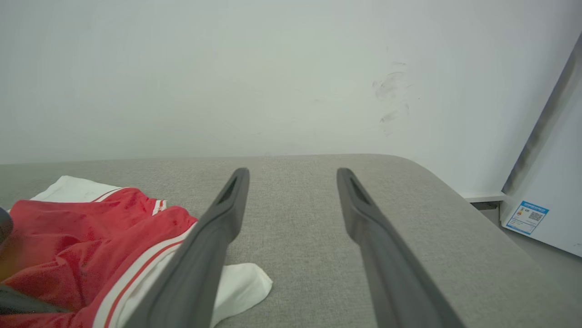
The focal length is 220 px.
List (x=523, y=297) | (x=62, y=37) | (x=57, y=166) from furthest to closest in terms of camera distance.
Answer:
1. (x=62, y=37)
2. (x=57, y=166)
3. (x=523, y=297)

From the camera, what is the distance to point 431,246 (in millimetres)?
257

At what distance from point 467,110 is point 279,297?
724 millimetres

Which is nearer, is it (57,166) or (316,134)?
(57,166)

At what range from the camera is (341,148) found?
65.9cm

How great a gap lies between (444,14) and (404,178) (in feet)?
1.43

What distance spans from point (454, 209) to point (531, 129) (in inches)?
25.29

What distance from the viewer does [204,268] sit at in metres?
0.07

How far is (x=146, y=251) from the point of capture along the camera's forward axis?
185 millimetres

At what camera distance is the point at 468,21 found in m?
0.52

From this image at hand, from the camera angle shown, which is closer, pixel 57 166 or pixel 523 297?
pixel 523 297

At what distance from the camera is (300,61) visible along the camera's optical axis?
54.6 cm

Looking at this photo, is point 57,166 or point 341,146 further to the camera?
point 341,146

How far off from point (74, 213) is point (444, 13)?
30.79 inches

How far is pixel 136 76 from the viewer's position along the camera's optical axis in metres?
0.54

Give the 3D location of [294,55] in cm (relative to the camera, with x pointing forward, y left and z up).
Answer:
(53.9, -1.1, 25.8)

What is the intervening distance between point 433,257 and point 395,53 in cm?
49.5

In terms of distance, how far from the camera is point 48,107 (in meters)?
0.56

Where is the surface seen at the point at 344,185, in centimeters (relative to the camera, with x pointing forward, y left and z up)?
(9.6, -2.4, -1.0)

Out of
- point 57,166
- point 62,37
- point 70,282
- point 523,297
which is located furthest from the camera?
point 62,37

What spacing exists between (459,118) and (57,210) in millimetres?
865

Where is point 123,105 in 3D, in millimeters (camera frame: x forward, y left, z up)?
(567, 433, 146)

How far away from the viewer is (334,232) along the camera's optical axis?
26.7 cm
